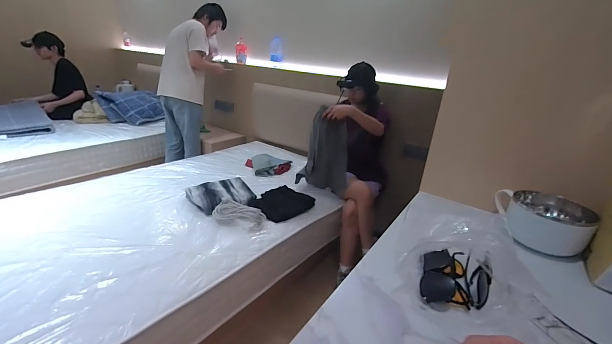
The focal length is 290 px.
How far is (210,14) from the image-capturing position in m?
2.500

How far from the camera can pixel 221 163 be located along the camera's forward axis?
2.041 meters

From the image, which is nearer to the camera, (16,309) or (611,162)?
(611,162)

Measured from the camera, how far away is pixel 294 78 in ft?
7.902

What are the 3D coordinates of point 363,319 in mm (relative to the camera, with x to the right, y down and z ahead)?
(88, 225, 442)

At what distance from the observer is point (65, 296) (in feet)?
3.063

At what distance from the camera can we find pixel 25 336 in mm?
793

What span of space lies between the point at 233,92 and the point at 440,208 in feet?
8.089

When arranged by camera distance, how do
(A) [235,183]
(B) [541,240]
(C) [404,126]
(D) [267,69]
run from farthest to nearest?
(D) [267,69] > (C) [404,126] > (A) [235,183] > (B) [541,240]

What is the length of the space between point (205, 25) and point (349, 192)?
1.859m

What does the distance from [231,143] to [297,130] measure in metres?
0.635

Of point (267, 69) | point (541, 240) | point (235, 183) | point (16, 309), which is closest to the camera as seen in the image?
point (541, 240)

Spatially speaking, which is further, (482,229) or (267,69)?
(267,69)

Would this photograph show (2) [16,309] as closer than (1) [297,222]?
Yes

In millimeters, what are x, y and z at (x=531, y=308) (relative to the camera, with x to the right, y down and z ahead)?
(371, 224, 477)

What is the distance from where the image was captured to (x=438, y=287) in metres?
0.491

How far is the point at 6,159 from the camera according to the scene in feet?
6.505

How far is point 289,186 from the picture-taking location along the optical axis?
1.828 m

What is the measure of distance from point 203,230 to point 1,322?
2.146 feet

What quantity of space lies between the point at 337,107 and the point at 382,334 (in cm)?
120.8

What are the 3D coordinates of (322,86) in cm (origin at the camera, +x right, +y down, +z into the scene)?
(13.0, -66.4, 225.6)

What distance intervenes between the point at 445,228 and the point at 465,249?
0.071 m

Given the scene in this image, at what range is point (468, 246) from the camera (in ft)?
1.933
